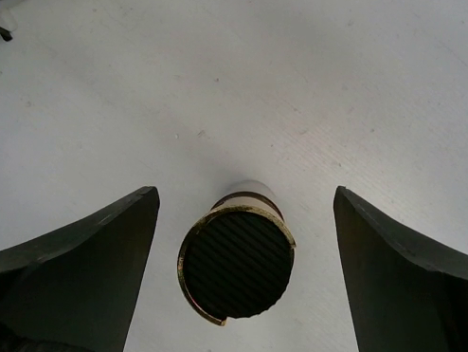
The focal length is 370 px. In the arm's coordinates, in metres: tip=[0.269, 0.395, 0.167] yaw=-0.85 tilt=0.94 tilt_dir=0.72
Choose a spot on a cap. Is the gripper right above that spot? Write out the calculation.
Cap: pixel (237, 265)
Where the gripper would land: (245, 197)
Error right in the image ≈ -0.001 m
Error up in the image ≈ -0.021 m
Image right, in the arm's axes = (cos(yaw), sin(yaw)) = (cos(-0.85), sin(-0.85)) = (0.660, -0.751)
Image up, in the arm's axes = (-sin(yaw), cos(yaw)) = (0.751, 0.660)
Move = error right × image right + error up × image up = -0.001 × (0.660, -0.751) + (-0.021) × (0.751, 0.660) = (-0.016, -0.013) m
Target = tip + move = (0.269, 0.395) + (-0.016, -0.013) = (0.253, 0.382) m
Length of the move = √((-0.016)² + (-0.013)²) = 0.021 m
Lined up (within 0.02 m)? 0.021 ≥ 0.02, so no
